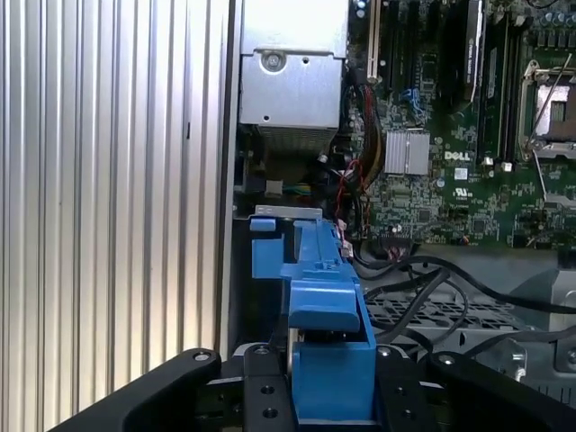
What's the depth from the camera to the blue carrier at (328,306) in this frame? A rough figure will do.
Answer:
around 10 centimetres
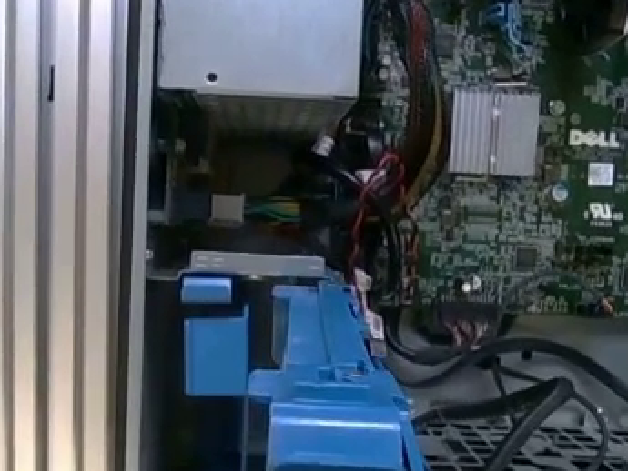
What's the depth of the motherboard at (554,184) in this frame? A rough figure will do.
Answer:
around 38 centimetres
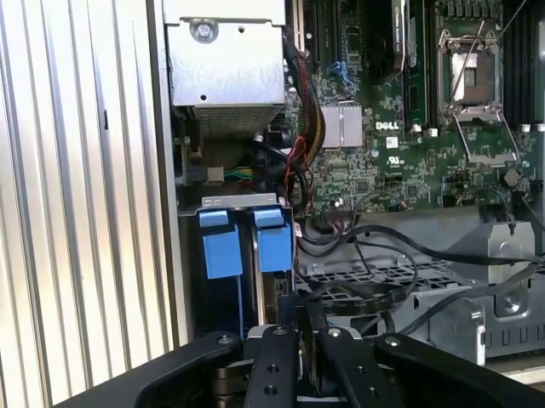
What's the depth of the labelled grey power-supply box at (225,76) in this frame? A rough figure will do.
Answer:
around 19 centimetres
